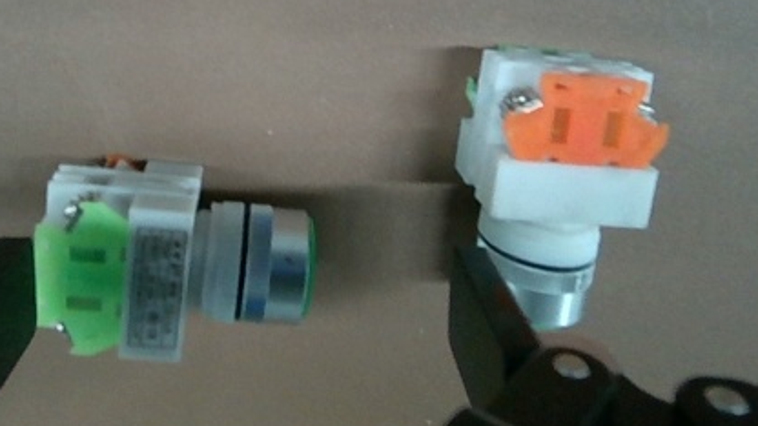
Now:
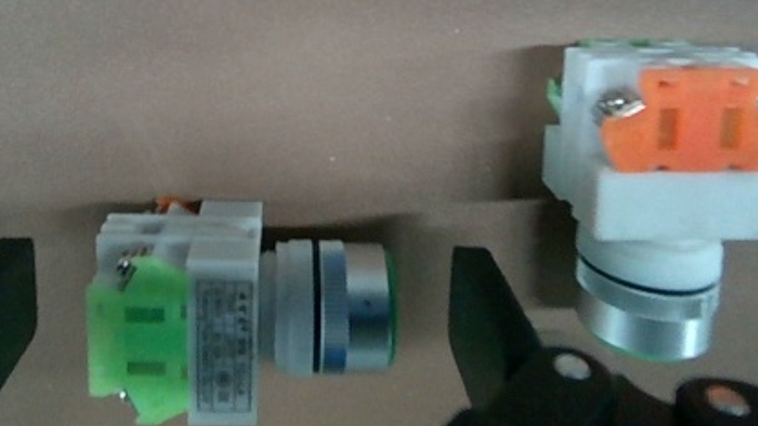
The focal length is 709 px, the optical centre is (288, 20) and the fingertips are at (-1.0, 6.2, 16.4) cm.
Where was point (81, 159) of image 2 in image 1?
[39, 113]
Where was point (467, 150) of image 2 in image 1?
[391, 134]
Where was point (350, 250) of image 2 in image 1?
[278, 214]
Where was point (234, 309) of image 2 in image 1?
[169, 255]
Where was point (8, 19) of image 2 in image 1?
out of view
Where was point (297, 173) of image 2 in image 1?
[237, 143]
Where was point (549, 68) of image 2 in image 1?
[469, 67]
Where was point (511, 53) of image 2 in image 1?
[437, 51]
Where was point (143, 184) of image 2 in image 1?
[94, 141]
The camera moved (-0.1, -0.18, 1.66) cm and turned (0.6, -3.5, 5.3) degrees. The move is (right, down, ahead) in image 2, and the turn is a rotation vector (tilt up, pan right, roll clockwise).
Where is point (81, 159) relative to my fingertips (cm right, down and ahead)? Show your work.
In image 1: (39, 113)
Lens distortion: small
With the camera's turn undone = (39, 113) rotated by (-0.6, 3.5, -5.3) degrees = (96, 139)
Parallax in y = 139 - 159 = -20 px
Pixels from centre = 139 - 20 = 119 px
Depth = (focal length × move down - pixels from centre × move ahead) / parallax = (709 × (-0.18) - 119 × 1.66) / (-20) = (-127.62 - 197.54) / (-20) = -325.16 / (-20) = 16.3 cm
Right of the camera = (x - centre x) × depth / focal length = (81 - 288) × 16.3 / 709 = -4.8 cm
Down from the camera = (y - centre y) × depth / focal length = (159 - 20) × 16.3 / 709 = 3.2 cm
Offset = (right, down, depth) - fingertips = (-4.8, 3.2, 16.3) - (-1.0, 6.2, 16.4) = (-3.8, -3.0, -0.1) cm
Between the fingers? no
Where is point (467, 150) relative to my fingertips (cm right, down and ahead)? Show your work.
In image 1: (391, 134)
Lens distortion: small
With the camera's turn undone = (391, 134) rotated by (-0.6, 3.5, -5.3) degrees = (446, 131)
Parallax in x = 446 - 467 = -21 px
Pixels from centre = 446 - 288 = 158 px
Depth = (focal length × move right - pixels from centre × move ahead) / parallax = (709 × (-0.1) - 158 × 1.66) / (-21) = (-70.9 - 262.28) / (-21) = -333.18 / (-21) = 15.9 cm
Right of the camera = (x - centre x) × depth / focal length = (467 - 288) × 15.9 / 709 = 4.0 cm
Down from the camera = (y - centre y) × depth / focal length = (150 - 20) × 15.9 / 709 = 2.9 cm
Offset = (right, down, depth) - fingertips = (4.0, 2.9, 15.9) - (-1.0, 6.2, 16.4) = (5.0, -3.3, -0.5) cm
Between the fingers? no
